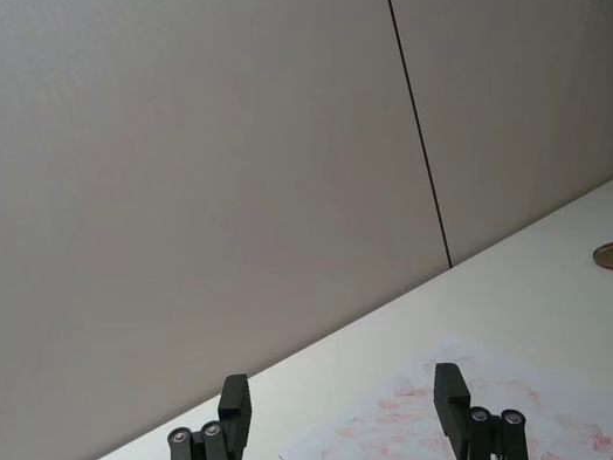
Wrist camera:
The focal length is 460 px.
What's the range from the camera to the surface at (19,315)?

39.5 cm

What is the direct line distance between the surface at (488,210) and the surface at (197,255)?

39.5 cm

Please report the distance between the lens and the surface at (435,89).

55.7 cm

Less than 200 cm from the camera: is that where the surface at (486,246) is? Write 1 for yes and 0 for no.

1

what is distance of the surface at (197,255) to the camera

45.7 cm

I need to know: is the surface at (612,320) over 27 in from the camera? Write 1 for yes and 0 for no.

0

